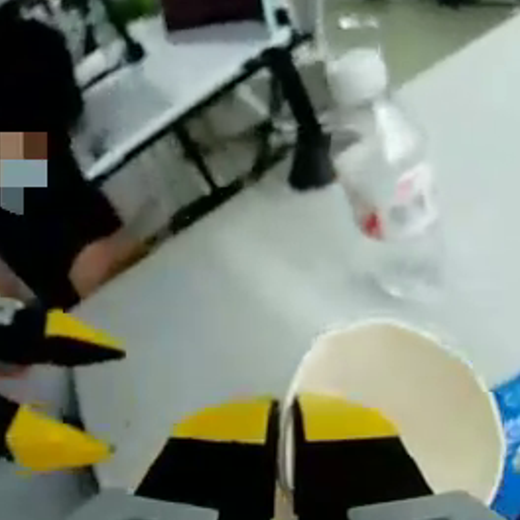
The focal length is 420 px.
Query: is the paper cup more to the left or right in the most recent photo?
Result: right
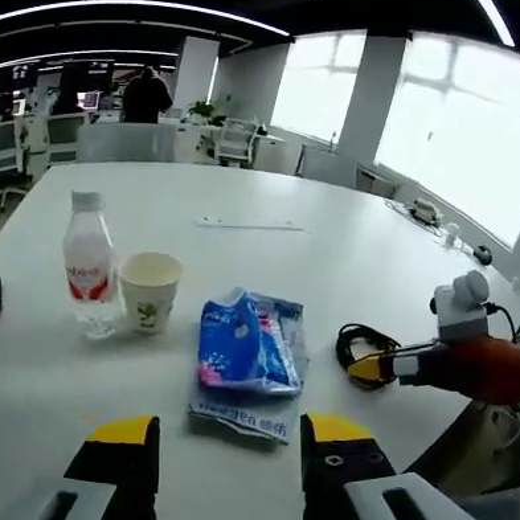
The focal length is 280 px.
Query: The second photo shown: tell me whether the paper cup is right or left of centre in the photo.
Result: left
